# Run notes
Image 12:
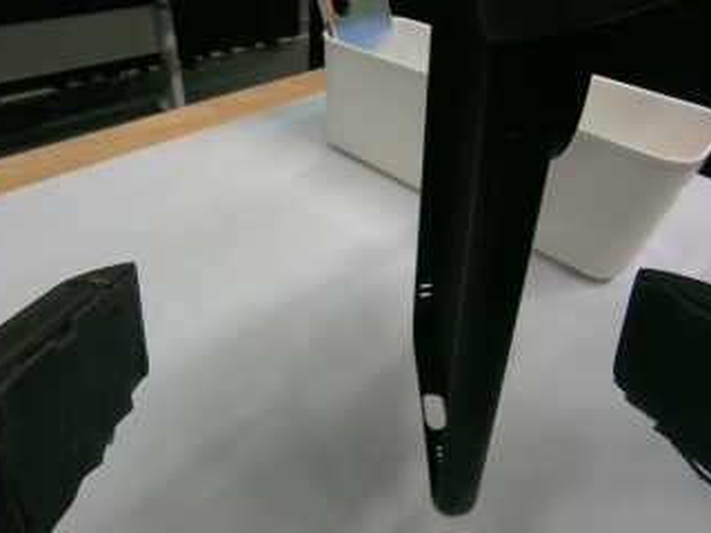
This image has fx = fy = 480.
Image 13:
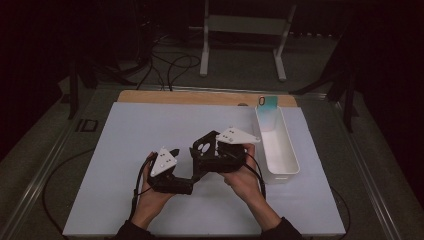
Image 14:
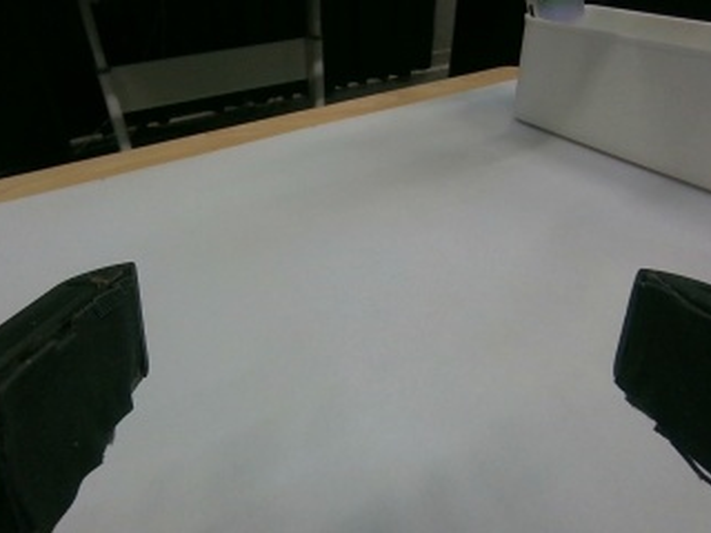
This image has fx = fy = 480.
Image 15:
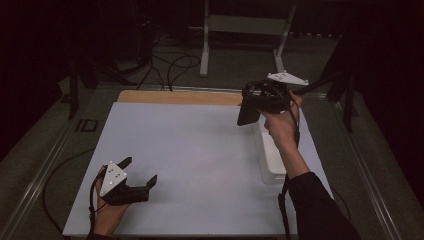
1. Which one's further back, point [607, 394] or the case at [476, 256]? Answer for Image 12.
Point [607, 394].
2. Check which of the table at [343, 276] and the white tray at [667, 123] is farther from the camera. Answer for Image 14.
The white tray.
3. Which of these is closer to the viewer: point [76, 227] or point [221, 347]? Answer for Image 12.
Point [221, 347].
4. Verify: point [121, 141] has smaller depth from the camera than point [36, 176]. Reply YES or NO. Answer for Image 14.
NO.
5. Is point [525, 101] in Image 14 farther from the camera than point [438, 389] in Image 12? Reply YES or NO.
YES.
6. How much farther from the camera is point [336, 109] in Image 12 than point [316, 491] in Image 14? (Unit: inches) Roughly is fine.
9 in.
